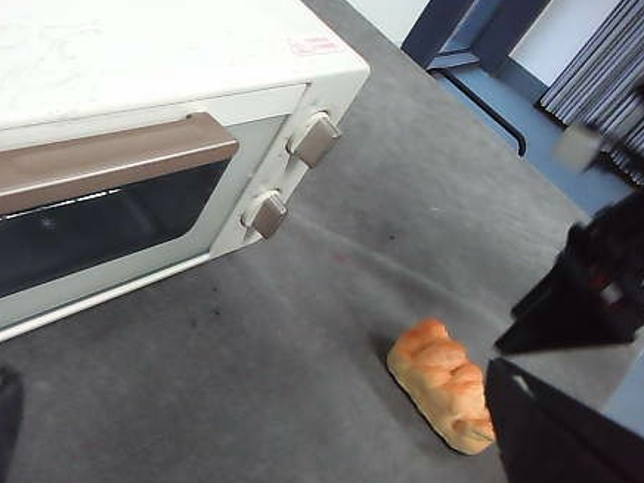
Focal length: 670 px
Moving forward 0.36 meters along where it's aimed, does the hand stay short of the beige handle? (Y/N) N
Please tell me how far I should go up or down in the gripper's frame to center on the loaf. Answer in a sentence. It's 0.223 meters down.
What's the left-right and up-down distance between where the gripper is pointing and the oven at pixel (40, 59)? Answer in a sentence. Move 0.094 meters left and 0.034 meters up to align with the oven.
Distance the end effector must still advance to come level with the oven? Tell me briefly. 0.191 meters or so.
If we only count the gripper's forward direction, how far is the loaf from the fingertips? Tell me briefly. Approx. 0.329 meters.
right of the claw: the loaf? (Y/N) Y
